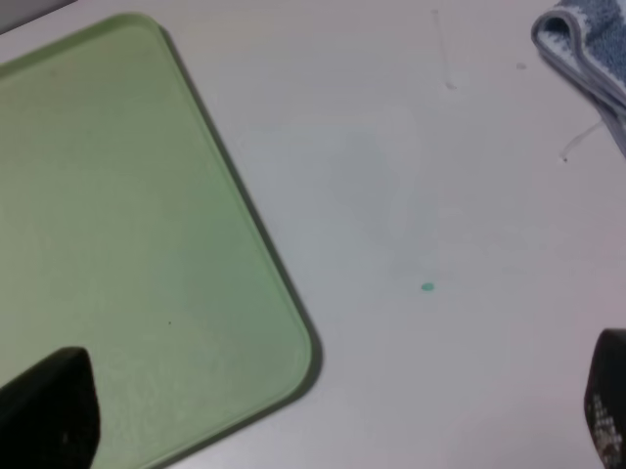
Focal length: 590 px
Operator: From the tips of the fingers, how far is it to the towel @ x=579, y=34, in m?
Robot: 0.399m
